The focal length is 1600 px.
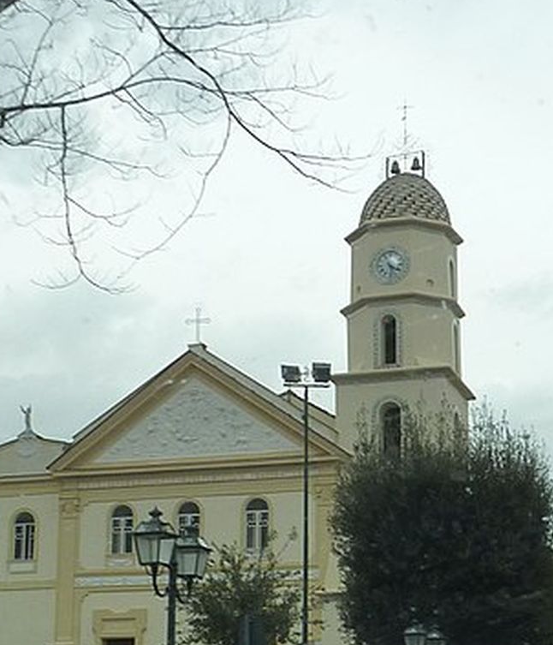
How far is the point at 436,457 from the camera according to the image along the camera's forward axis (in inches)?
1581

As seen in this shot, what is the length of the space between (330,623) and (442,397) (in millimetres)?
9055

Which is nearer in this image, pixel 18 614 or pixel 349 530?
pixel 349 530

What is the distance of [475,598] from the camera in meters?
38.4

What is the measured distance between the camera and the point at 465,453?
4045 cm

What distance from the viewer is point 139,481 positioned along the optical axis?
60996 mm

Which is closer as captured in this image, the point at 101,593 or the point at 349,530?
the point at 349,530

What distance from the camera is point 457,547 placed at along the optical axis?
38.5 meters

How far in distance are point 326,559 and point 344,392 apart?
622 centimetres

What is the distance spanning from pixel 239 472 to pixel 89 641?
865 centimetres

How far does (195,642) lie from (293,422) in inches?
358

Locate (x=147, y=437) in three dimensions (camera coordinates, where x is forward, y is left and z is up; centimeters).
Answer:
(6148, 494, -440)

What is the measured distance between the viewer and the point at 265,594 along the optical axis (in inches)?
2073

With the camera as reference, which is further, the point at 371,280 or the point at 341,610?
the point at 371,280

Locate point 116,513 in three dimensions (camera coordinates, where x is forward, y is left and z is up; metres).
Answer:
(61.16, 6.10, -7.29)

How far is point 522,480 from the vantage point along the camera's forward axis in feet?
131

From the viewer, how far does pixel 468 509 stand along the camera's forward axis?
1542 inches

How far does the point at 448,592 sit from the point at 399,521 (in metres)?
2.12

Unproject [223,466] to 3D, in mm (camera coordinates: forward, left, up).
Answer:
(59748, 1969, -5373)

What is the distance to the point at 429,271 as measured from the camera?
5897cm

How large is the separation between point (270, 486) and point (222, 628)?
28.6 feet
